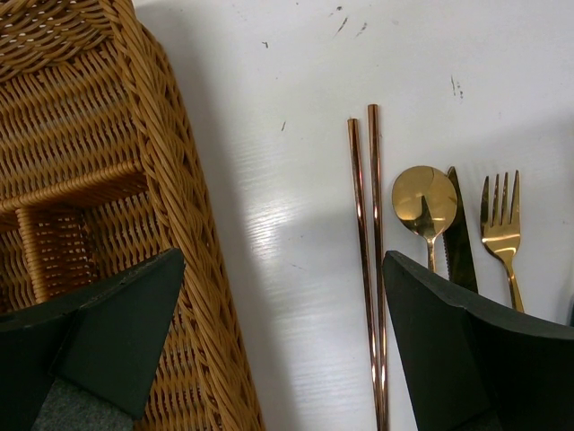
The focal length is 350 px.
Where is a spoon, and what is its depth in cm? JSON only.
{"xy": [423, 202], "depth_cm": 22.7}
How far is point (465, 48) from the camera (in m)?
0.23
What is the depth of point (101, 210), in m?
0.26
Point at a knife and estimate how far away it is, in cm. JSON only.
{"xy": [459, 243], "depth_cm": 22.8}
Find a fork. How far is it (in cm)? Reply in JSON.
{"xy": [501, 225], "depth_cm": 22.2}
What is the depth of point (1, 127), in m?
0.27
